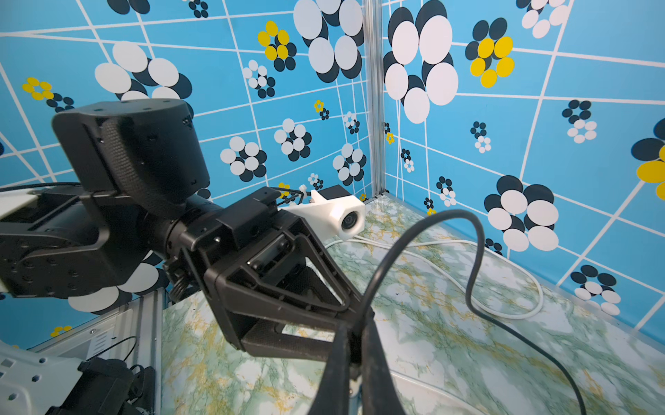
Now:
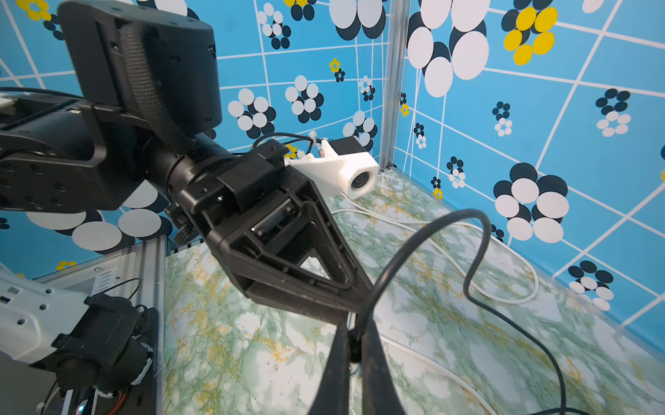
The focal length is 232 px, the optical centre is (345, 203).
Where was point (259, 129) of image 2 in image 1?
[252, 172]
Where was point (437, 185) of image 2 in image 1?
[430, 205]
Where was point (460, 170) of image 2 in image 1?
[450, 189]
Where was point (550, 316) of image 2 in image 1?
[559, 328]
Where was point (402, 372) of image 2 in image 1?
[413, 408]
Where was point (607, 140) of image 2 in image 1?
[579, 146]
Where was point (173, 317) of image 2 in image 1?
[171, 374]
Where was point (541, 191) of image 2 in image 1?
[529, 200]
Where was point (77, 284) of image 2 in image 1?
[72, 350]
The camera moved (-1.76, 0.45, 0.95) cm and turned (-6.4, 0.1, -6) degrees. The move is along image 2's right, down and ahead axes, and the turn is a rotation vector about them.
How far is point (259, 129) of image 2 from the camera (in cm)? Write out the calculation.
Same point in image 1: (252, 172)
Lens distortion: small
Without the rotation = (252, 172) rotated by (6.4, -0.1, 6) degrees = (255, 135)
Shift in y = 135 - 129 = 6 px, too small to triangulate
Depth by eye ~ 60.8 cm
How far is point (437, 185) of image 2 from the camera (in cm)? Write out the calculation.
Same point in image 1: (430, 205)
Lens distortion: small
Without the rotation = (430, 205) rotated by (6.4, -0.1, 6) degrees = (430, 188)
Shift in x = 430 - 437 = -7 px, too small to triangulate
Depth by eye ~ 70.8 cm
